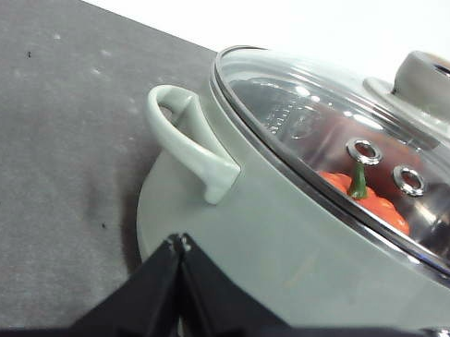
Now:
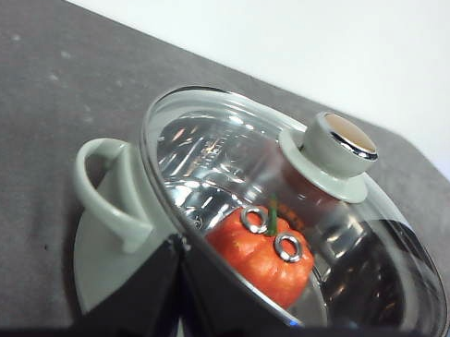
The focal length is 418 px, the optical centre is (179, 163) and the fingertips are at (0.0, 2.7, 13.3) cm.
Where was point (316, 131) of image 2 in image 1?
[414, 66]
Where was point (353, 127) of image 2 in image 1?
out of view
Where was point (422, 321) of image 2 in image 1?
out of view
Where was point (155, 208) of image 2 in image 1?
[241, 146]
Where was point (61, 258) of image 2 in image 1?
[120, 237]
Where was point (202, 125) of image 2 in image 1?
[264, 94]
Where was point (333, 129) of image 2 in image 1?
[435, 62]
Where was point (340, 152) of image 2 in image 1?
[448, 85]
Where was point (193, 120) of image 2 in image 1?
[255, 87]
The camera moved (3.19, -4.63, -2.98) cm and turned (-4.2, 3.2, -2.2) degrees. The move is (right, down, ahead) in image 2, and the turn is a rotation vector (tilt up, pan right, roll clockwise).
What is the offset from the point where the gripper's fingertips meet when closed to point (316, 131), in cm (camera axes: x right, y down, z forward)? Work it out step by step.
Same point in image 1: (414, 66)
Lens distortion: small
Without the rotation = (414, 66) rotated by (4.2, -3.2, 2.2) degrees = (392, 45)
Parallax in y = 45 - 131 = -86 px
Pixels from centre = 45 - 163 = -118 px
Depth = (focal length * move down - pixels from centre * move ahead) / parallax = (418 * (-4.63) - (-118) * (-2.98)) / (-86) = (-1935.34 - 351.64) / (-86) = -2286.98 / (-86) = 26.6 cm
Right of the camera = (x - centre x) * depth / focal length = (316 - 179) * 26.6 / 418 = 8.7 cm
Down from the camera = (y - centre y) * depth / focal length = (131 - 163) * 26.6 / 418 = -2.0 cm
Offset = (right, down, depth) - fingertips = (8.7, -2.0, 26.6) - (0.0, 2.7, 13.3) = (8.7, -4.7, 13.3) cm
Between the fingers? no
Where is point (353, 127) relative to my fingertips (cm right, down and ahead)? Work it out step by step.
Same point in image 1: out of view, so can't triangulate
Depth: about 27.7 cm
Right of the camera = (x - centre x) * depth / focal length = (353 - 179) * 27.7 / 418 = 11.5 cm
Down from the camera = (y - centre y) * depth / focal length = (127 - 163) * 27.7 / 418 = -2.4 cm
Offset = (right, down, depth) - fingertips = (11.5, -2.4, 27.7) - (0.0, 2.7, 13.3) = (11.5, -5.1, 14.4) cm
Between the fingers? no
